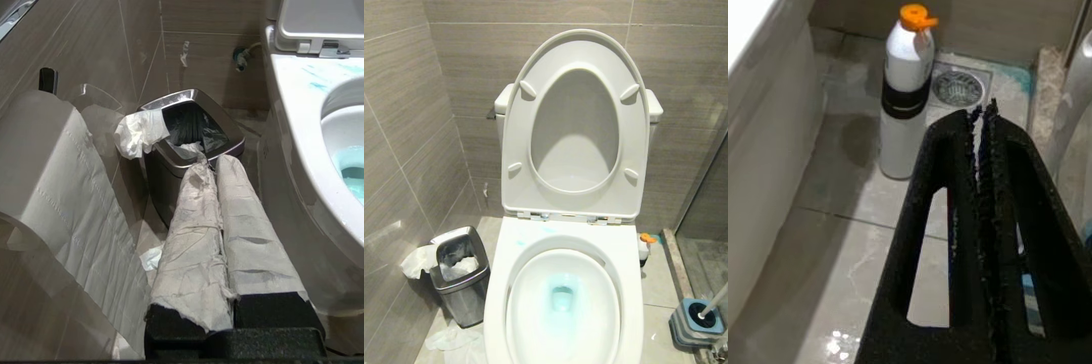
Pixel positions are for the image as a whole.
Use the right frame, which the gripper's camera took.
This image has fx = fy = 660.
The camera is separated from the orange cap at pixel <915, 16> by seventy-four centimetres.
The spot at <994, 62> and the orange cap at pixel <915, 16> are thirty-six centimetres apart.
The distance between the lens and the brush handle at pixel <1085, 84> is forty-nine centimetres.
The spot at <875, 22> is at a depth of one hundred six centimetres.
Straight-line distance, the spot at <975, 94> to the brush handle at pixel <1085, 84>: fifty-five centimetres.
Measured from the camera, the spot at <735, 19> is fifty-one centimetres away.
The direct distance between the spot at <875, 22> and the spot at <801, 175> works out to thirty-two centimetres.
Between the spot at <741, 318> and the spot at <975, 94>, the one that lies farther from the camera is the spot at <975, 94>.
